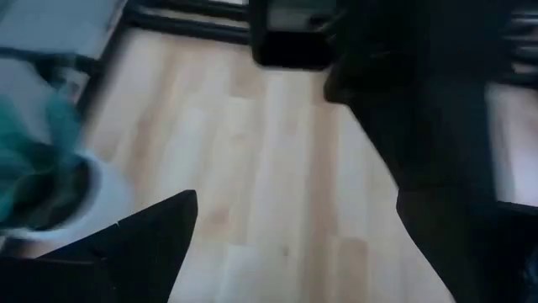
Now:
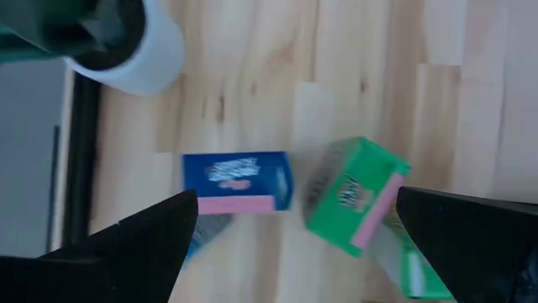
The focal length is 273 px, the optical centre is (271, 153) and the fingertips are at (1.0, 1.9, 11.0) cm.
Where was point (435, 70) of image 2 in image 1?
[345, 242]
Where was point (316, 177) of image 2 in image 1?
out of view
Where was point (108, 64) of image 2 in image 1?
[50, 223]
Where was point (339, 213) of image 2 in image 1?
out of view
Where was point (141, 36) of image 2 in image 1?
[83, 197]
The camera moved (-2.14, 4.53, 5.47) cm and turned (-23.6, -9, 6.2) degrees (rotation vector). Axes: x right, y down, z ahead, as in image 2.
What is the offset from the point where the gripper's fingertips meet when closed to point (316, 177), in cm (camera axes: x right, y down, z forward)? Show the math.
Match in image 1: out of view, so can't triangulate
Depth by eye ≈ 28.9 cm
Right of the camera = (x - centre x) * depth / focal length = (316 - 271) * 28.9 / 273 = 4.8 cm
Down from the camera = (y - centre y) * depth / focal length = (177 - 153) * 28.9 / 273 = 2.5 cm
Offset = (right, down, depth) - fingertips = (4.8, 2.5, 28.9) - (1.0, 1.9, 11.0) = (3.8, 0.6, 17.9) cm
Would closing now pinch that exact spot? no
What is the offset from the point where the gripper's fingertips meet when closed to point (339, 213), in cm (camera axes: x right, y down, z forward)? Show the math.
Match in image 1: out of view, so can't triangulate
Depth by eye ≈ 17.6 cm
Right of the camera = (x - centre x) * depth / focal length = (339 - 271) * 17.6 / 273 = 4.4 cm
Down from the camera = (y - centre y) * depth / focal length = (213 - 153) * 17.6 / 273 = 3.9 cm
Offset = (right, down, depth) - fingertips = (4.4, 3.9, 17.6) - (1.0, 1.9, 11.0) = (3.4, 2.0, 6.6) cm
Would closing now pinch that exact spot? no
